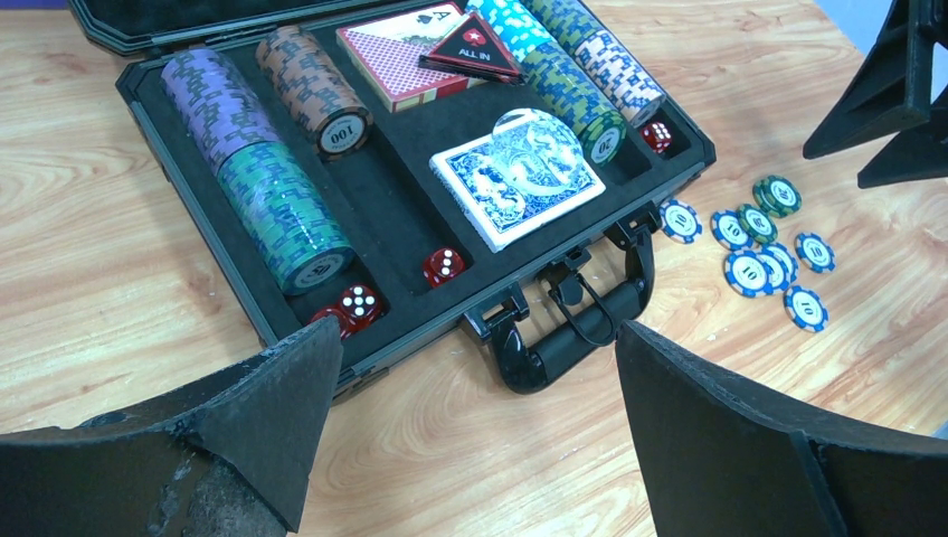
How far off is the handle near 531,368 from whoever took this picture?
Answer: 0.273 meters.
Need the left-right offset of the handle near 531,368 wrt the fingertips.
Answer: 0.029 meters to the right.
